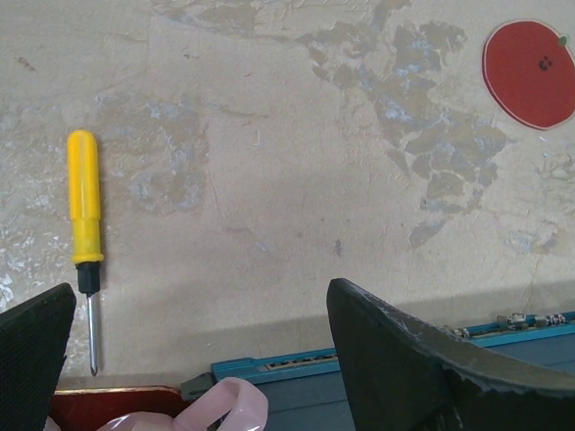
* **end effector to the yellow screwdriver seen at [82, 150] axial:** 121 mm
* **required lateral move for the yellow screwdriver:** left
